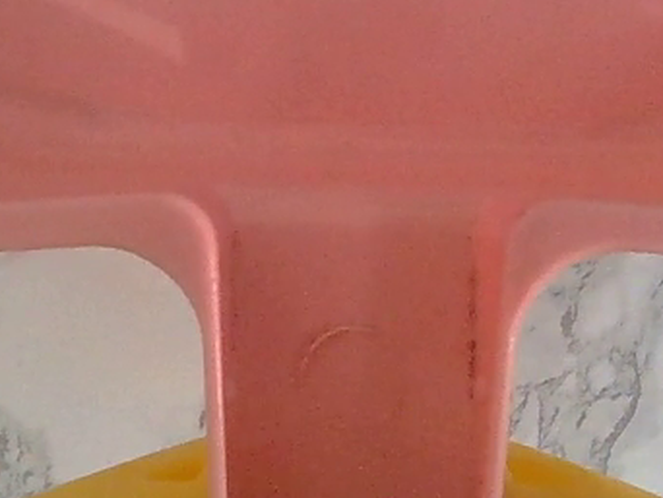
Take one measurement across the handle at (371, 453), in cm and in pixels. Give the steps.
Actual span ≈ 2.5 cm
Edge pixels: (212, 453), (503, 453)
Span in pixels = 503 − 212 = 291 px
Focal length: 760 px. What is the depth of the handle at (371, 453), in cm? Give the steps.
Distance = focal length × actual span ÷ span in pixels = 760 × 2.5 ÷ 291 = 6.5 cm
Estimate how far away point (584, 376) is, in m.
0.13
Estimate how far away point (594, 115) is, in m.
0.09
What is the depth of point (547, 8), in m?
0.09
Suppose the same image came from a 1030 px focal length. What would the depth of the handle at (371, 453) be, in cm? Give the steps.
Distance = focal length × actual span ÷ span in pixels = 1030 × 2.5 ÷ 291 = 8.8 cm
